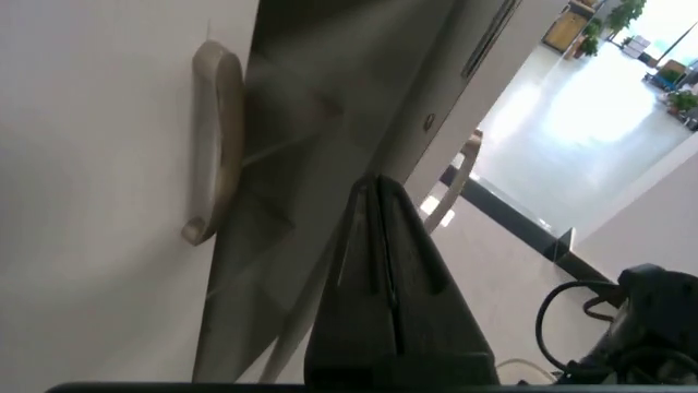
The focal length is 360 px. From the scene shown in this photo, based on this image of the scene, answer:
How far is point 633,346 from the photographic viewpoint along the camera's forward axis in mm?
249

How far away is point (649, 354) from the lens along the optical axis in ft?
0.797

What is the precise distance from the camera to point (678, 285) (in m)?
0.239

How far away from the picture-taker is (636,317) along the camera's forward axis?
243 millimetres

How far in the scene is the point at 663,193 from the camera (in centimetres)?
110.7

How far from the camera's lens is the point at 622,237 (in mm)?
1244

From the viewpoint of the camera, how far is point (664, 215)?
1.123m

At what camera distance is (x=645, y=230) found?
1.183m
